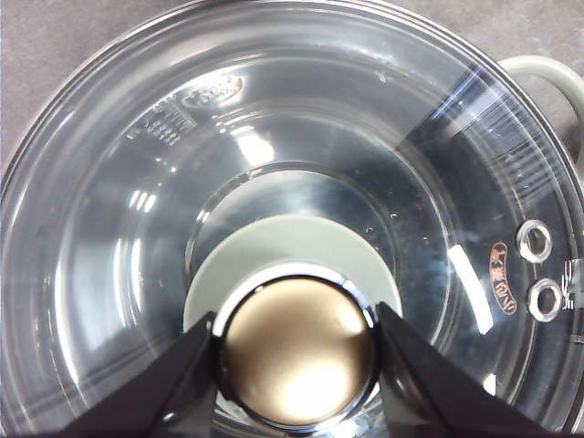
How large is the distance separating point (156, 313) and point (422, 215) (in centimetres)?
16.5

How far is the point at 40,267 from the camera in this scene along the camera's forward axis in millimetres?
170

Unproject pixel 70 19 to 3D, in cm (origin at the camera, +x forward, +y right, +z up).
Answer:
(29.6, -16.6, 14.2)

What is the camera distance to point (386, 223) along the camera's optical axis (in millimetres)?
258

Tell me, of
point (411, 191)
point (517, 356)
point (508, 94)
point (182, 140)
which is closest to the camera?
point (508, 94)

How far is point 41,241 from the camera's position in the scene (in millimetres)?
167

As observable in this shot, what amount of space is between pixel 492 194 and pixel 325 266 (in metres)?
0.119

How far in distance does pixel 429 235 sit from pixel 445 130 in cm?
8.3

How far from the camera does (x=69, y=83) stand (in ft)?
0.490

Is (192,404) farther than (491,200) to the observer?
No

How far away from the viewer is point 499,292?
0.633 ft

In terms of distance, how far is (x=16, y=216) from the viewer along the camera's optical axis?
0.155 m

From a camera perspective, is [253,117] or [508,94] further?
[253,117]

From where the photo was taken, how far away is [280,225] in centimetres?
11.4

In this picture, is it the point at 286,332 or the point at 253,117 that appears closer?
the point at 286,332

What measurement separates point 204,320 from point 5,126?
29.1 centimetres

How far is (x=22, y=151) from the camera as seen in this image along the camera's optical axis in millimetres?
147

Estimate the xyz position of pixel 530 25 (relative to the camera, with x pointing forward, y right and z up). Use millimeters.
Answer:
(303, 165, 141)

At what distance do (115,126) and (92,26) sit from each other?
17.9 centimetres

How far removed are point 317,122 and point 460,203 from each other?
0.090m

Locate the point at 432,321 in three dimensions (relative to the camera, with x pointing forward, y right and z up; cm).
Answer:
(25.3, 7.8, -6.3)

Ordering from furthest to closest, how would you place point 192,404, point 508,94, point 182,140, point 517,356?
point 182,140
point 517,356
point 508,94
point 192,404

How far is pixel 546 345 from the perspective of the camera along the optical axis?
17.2cm
